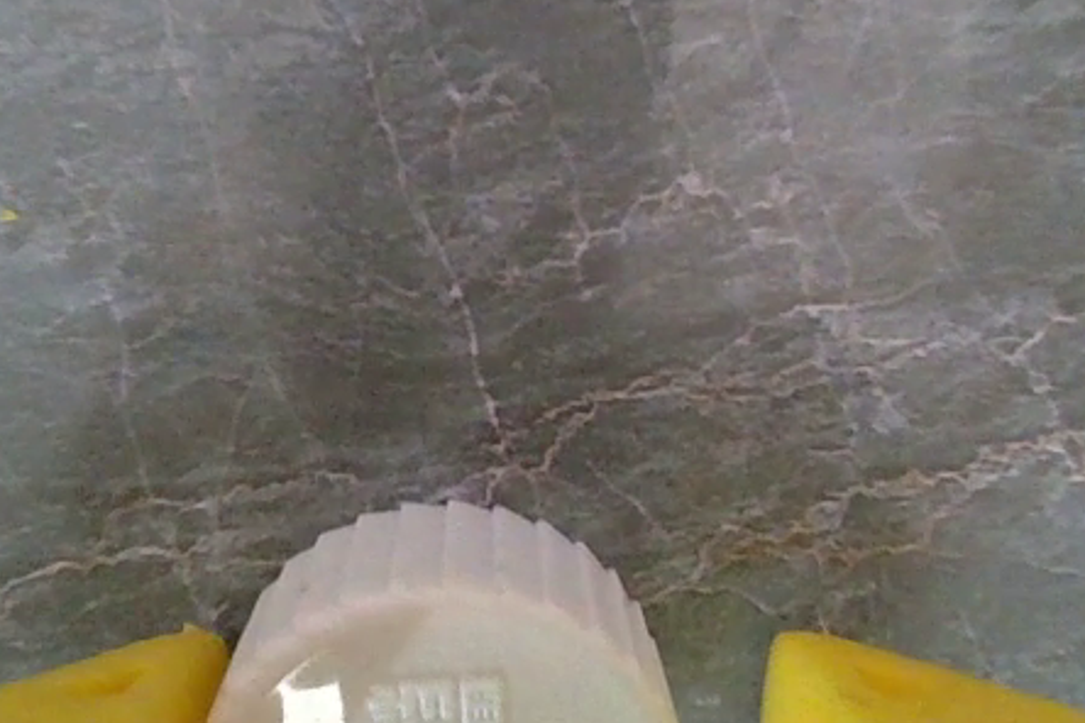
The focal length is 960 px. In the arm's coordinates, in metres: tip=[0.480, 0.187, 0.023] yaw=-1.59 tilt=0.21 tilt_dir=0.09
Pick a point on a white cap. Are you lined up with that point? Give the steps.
White cap: pixel (443, 707)
Spot straight below the gripper: (500, 678)
Gap right in the picture ≈ -0.004 m
Gap up in the picture ≈ 0.007 m, ignoring height (the point only appears below the landing spot because of the viewpoint)
Picture right, in the arm's axes = (cos(yaw), sin(yaw)) = (cos(-1.59), sin(-1.59)) = (-0.019, -1.000)
Picture up, in the arm's axes = (-sin(yaw), cos(yaw)) = (1.000, -0.019)
Move = gap right × picture right + gap up × picture up = -0.004 × (-0.019, -1.000) + 0.007 × (1.000, -0.019) = (0.007, 0.004) m
Goal = tip + move = (0.480, 0.187) + (0.007, 0.004) = (0.487, 0.191) m
Distance to move = √(0.007² + 0.004²) = 0.008 m
Lined up (within 0.02 m)? 0.008 < 0.02, so yes
